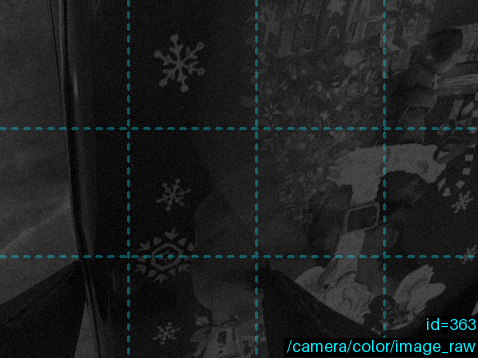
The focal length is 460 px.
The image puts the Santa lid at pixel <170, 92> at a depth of 10.6 cm.
